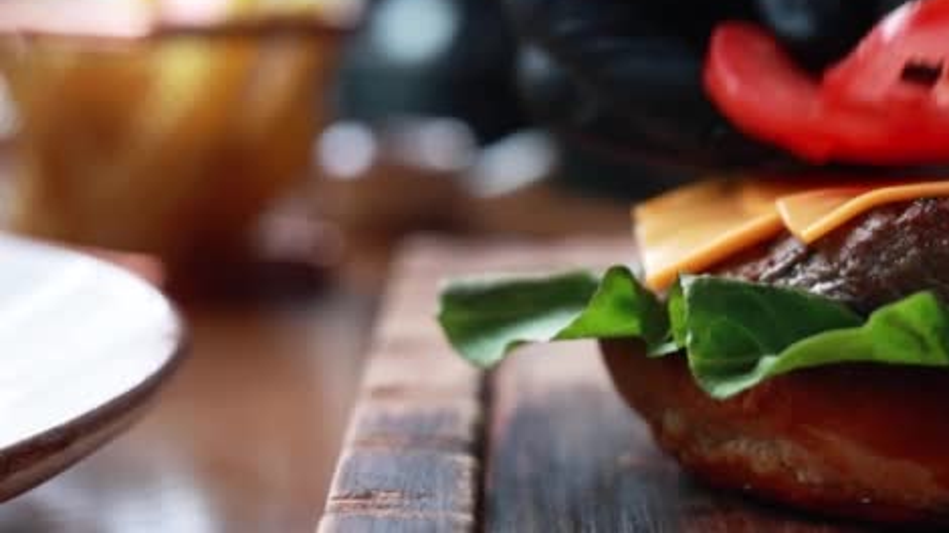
**Question:** What distance is the tomato slice at (x=899, y=79) from the camera at?
A. 0.870 m
B. 0.454 m
C. 1.665 m
D. 3.188 m
**Answer:** B. 0.454 m

